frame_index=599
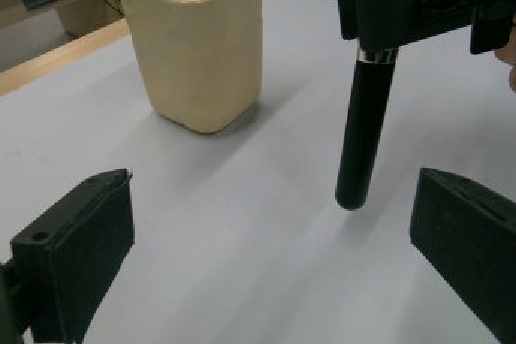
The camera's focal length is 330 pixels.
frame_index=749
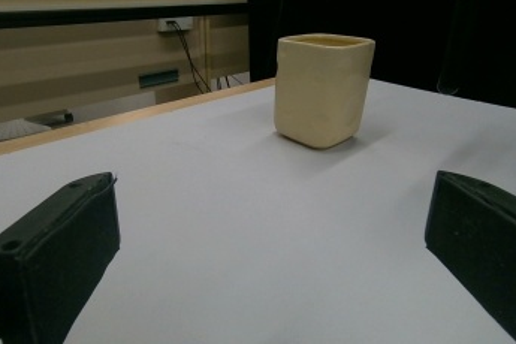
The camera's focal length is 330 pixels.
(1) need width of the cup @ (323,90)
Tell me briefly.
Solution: roughly 9.6 cm
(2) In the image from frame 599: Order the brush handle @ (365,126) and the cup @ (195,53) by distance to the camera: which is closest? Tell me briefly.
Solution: I'd say the brush handle.
